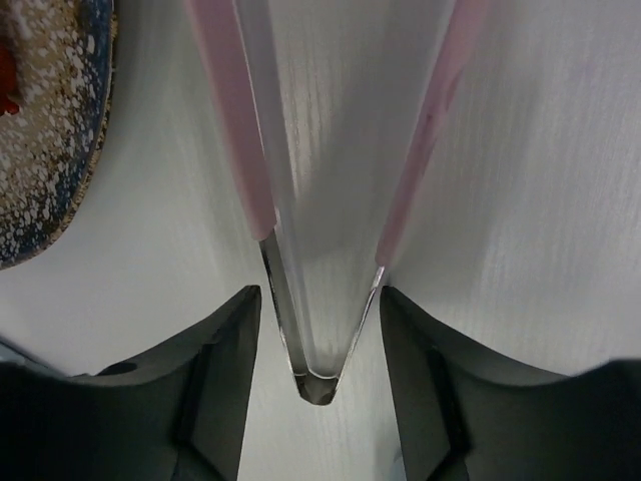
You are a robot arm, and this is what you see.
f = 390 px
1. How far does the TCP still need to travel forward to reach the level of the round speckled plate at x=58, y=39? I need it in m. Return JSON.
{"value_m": 0.044}
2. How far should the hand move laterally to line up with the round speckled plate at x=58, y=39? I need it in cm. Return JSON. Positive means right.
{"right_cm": -8.0}
